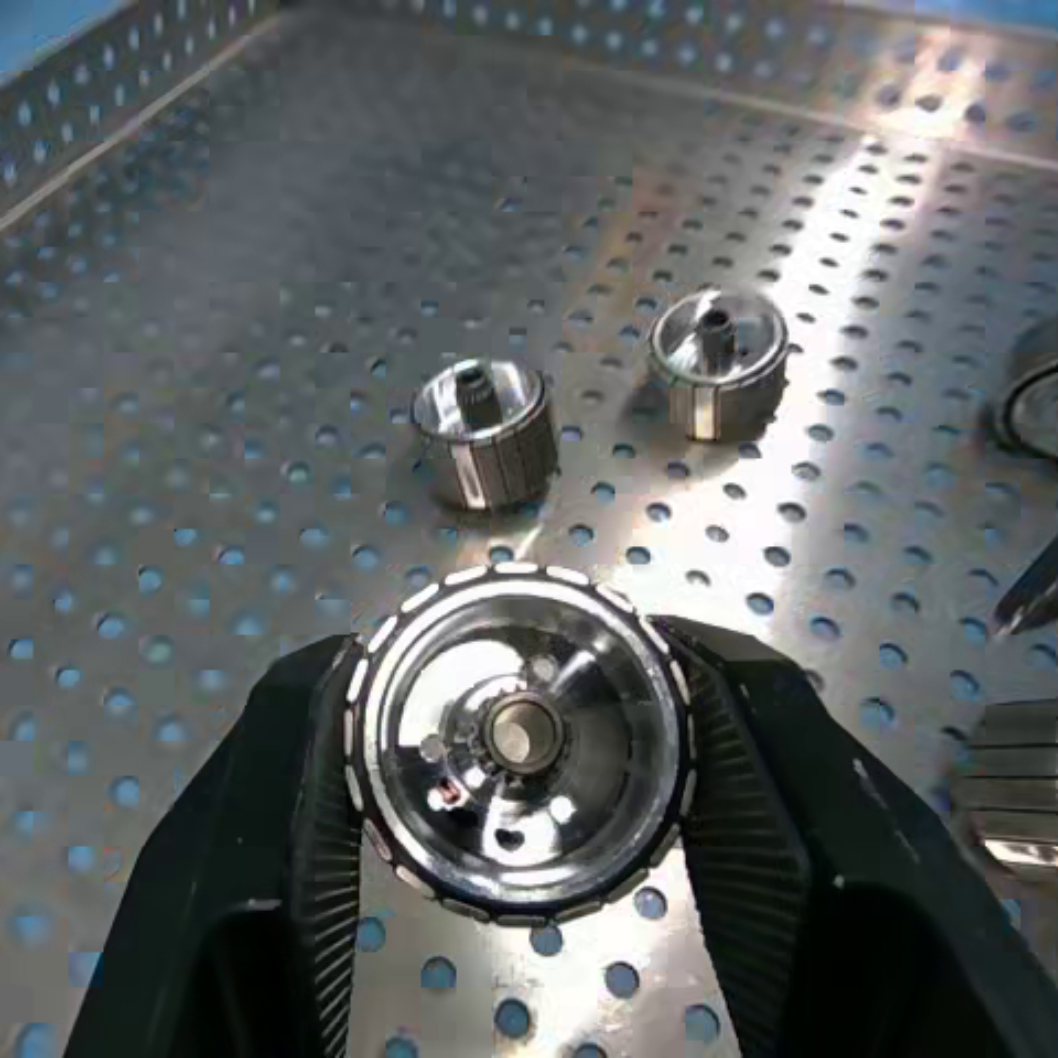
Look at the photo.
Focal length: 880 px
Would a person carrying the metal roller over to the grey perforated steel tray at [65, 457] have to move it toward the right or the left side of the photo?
left

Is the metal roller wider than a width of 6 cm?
no

